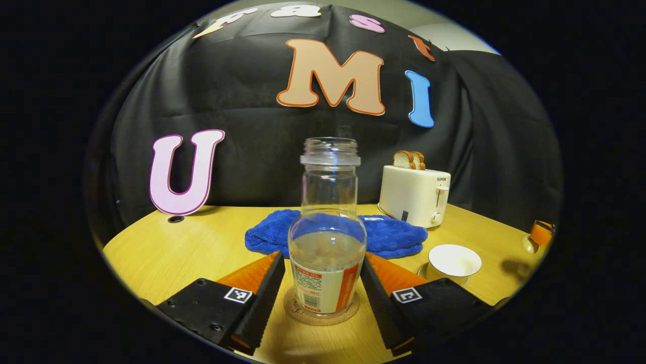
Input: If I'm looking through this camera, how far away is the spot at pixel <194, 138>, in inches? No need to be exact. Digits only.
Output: 15
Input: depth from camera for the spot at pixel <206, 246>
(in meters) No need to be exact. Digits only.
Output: 0.23
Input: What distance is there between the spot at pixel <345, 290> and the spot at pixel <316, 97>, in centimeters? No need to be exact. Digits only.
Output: 51
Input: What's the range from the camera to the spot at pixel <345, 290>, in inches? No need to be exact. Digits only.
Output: 4
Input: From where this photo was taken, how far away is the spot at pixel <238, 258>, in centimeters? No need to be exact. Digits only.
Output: 22
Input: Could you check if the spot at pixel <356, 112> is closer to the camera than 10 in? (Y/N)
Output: N
